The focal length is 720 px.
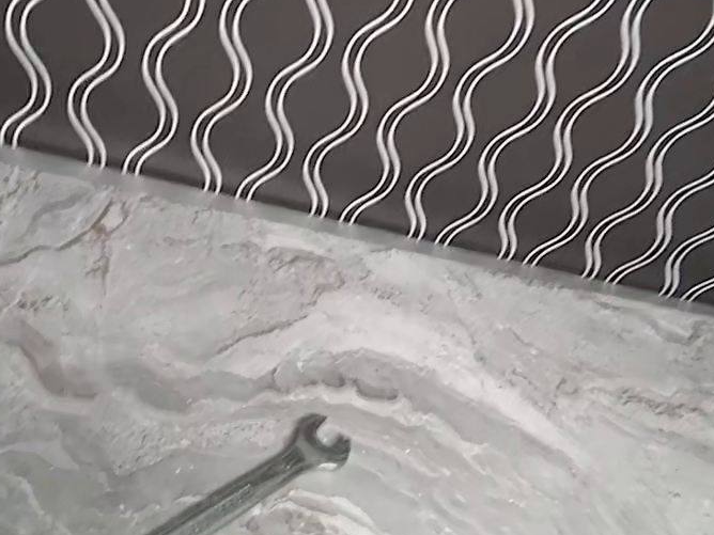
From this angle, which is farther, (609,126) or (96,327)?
(609,126)

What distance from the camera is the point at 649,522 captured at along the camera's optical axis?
442 millimetres

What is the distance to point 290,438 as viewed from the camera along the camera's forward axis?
0.381 meters

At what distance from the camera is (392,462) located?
396 mm

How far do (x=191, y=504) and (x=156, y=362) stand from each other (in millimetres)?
80

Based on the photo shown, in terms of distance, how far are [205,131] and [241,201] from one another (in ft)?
0.177

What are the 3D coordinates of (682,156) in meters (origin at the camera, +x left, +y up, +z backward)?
(-0.242, 0.077, -0.569)

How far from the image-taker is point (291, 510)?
351 mm

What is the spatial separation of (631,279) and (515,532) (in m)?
0.317

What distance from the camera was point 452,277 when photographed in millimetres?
530

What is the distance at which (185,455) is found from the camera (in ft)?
1.142

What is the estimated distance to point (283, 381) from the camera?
40.4 cm

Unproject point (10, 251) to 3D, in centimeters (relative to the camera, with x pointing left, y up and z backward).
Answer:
(19.7, 0.8, -39.0)

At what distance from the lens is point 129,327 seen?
38.8cm

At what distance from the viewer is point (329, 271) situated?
48.2 cm

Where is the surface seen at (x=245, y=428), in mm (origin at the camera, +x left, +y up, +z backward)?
(61, -80, -372)

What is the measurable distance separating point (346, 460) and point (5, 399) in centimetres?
17.6

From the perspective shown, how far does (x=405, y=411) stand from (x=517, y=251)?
0.745 ft

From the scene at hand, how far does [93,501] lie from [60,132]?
0.257 m
